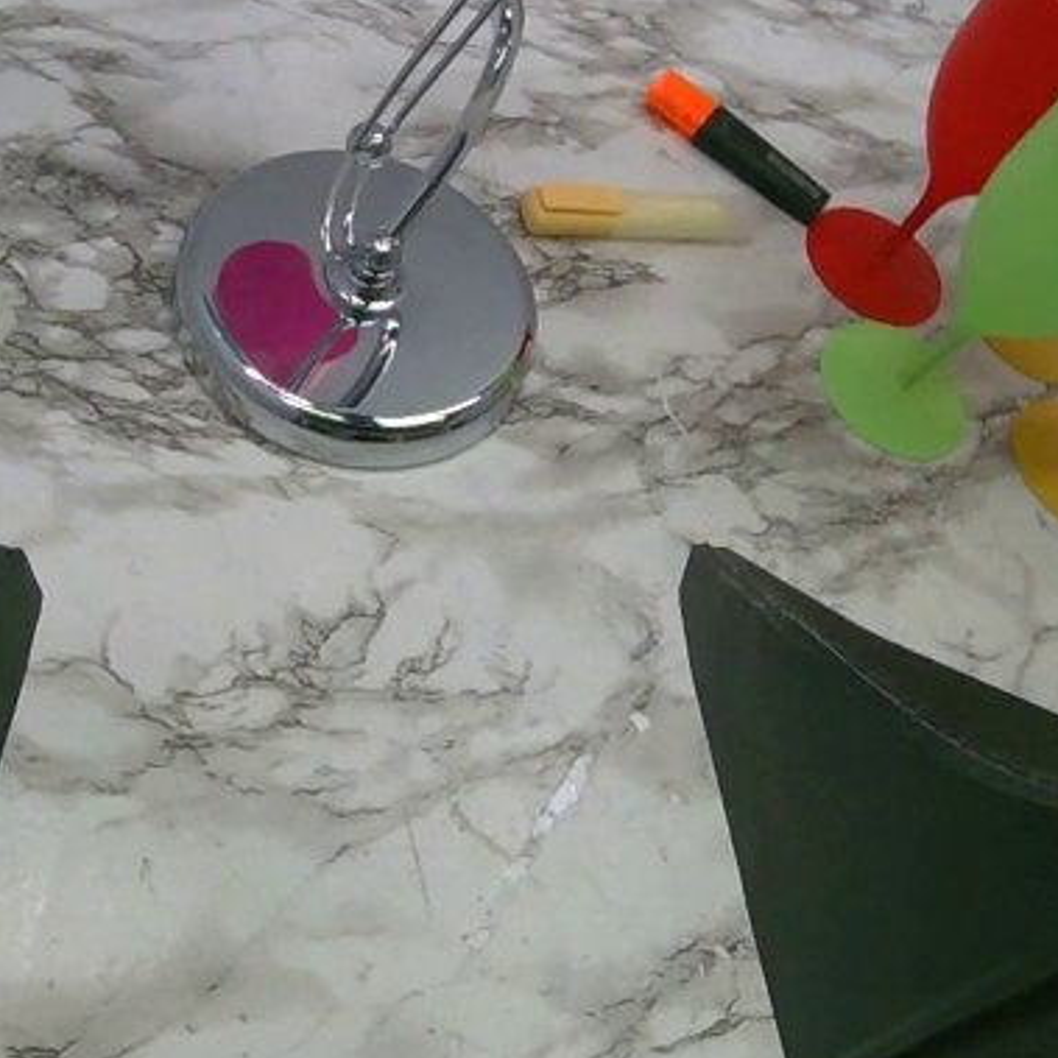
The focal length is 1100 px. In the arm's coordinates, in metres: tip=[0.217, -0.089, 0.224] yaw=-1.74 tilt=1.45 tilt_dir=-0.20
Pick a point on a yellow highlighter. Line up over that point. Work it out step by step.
Yellow highlighter: at (562, 207)
Going straight down, the gripper lands at: (201, 875)
Offset right in the picture ≈ 0.128 m
Offset up in the picture ≈ 0.283 m
Picture right, in the arm's axes = (cos(yaw), sin(yaw)) = (cos(-1.74), sin(-1.74)) = (-0.168, -0.986)
Picture up, in the arm's axes = (-sin(yaw), cos(yaw)) = (0.986, -0.168)
Move = offset right * picture right + offset up * picture up = 0.128 * (-0.168, -0.986) + 0.283 * (0.986, -0.168) = (0.258, -0.174) m
Target = tip + move = (0.217, -0.089) + (0.258, -0.174) = (0.475, -0.263) m
Length of the move = sqrt(0.258^2 + (-0.174)^2) = 0.311 m
Already lined up (within 0.02 m)? 0.311 >= 0.02, so no
